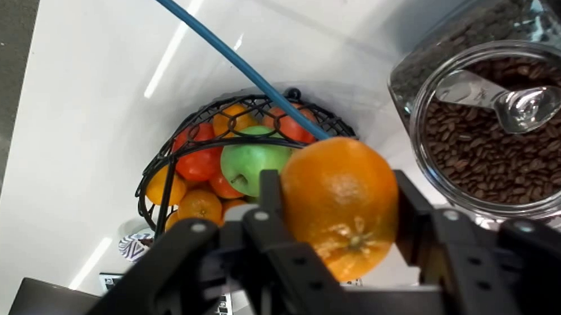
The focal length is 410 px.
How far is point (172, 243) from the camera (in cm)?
11.1
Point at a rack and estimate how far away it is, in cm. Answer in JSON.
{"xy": [194, 146], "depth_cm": 41.2}
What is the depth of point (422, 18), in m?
0.39
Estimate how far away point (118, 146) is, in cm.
58.3
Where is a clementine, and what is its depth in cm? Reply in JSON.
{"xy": [339, 207], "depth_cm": 14.3}
